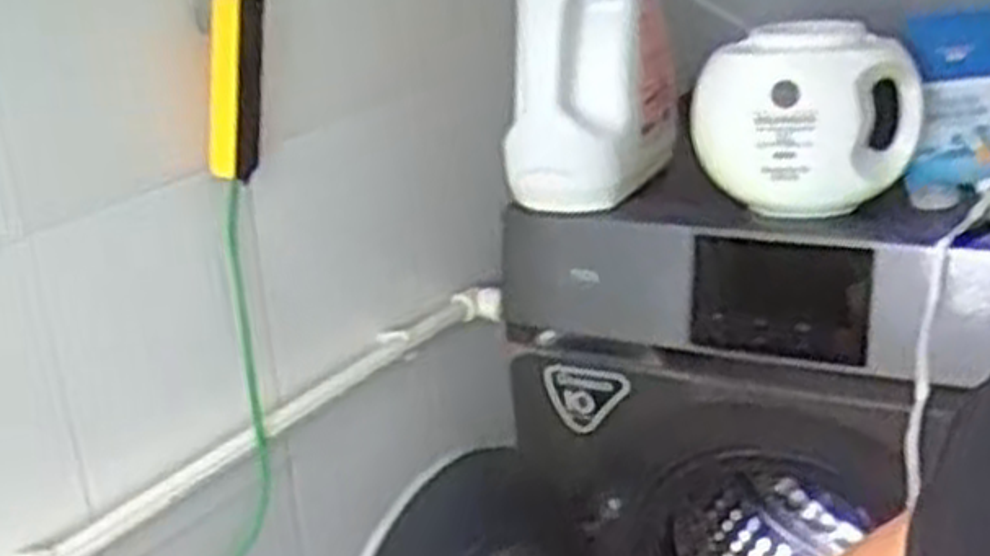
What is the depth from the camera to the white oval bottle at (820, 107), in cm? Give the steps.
Edge pixels: (689, 119), (923, 119)
Physical size across the view ≈ 20.9 cm
Size in pixels = 923 - 689 = 234 px
Focal length ≈ 1290 px
Distance = focal length × physical size / size in pixels = 1290 × 20.9 / 234 = 115.2 cm
